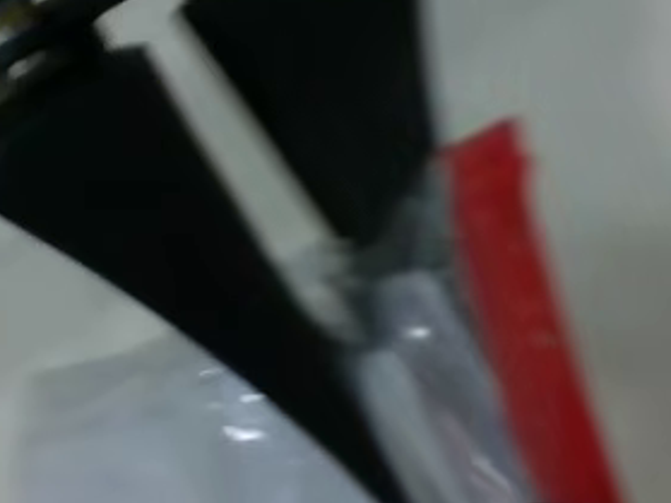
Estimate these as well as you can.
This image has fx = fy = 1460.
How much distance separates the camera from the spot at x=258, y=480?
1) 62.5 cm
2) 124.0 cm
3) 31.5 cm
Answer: 3
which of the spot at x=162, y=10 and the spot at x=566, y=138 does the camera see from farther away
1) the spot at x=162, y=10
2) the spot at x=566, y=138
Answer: 1
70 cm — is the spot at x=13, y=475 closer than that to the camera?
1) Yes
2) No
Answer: 1
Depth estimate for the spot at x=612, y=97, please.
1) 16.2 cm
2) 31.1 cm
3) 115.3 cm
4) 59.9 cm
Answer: 2
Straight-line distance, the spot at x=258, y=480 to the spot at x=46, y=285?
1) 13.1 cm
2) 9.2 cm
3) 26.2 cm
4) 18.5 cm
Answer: 2
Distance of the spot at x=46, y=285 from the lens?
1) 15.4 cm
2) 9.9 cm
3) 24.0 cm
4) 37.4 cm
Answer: 4
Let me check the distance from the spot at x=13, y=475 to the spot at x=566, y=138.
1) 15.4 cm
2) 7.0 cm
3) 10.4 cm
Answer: 1
